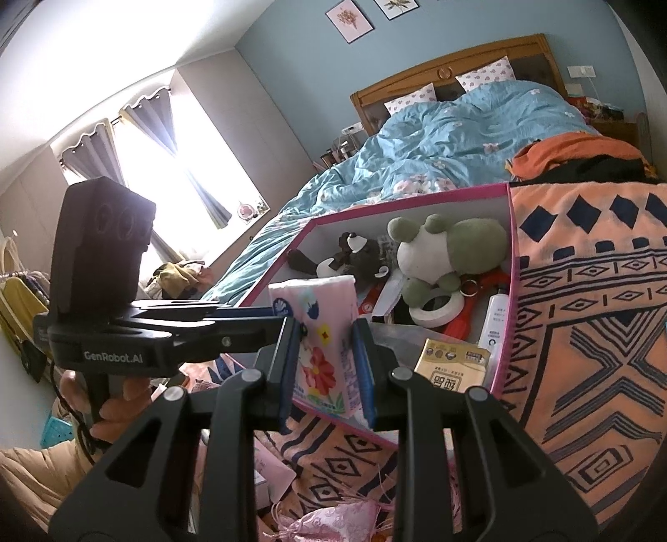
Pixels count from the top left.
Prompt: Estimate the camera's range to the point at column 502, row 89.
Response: 931 millimeters

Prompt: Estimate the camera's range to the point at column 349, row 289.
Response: 120 millimeters

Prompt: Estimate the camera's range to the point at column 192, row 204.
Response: 2259 millimeters

